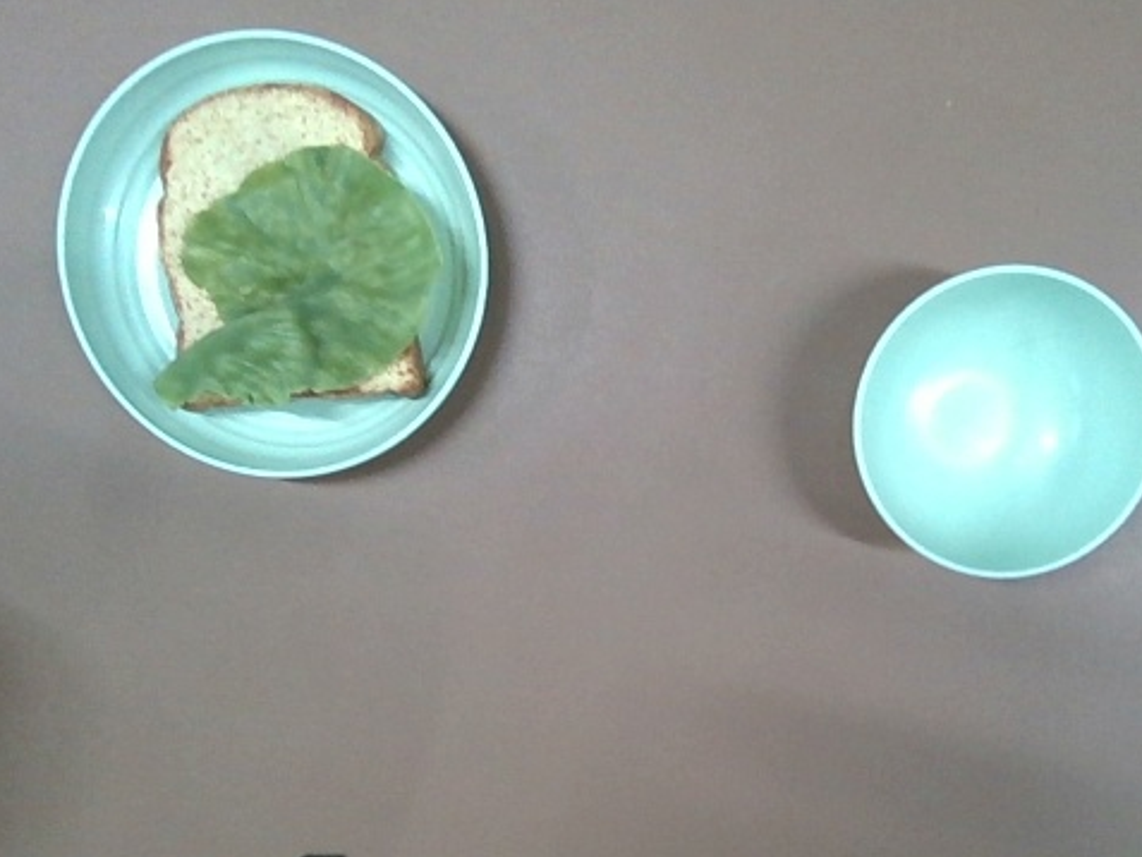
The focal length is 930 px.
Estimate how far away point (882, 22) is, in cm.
42.9
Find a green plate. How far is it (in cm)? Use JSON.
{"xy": [118, 302], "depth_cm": 43.5}
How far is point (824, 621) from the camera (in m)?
0.470
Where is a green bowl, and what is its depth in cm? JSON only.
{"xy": [1006, 398], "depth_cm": 44.4}
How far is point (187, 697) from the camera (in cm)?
47.9
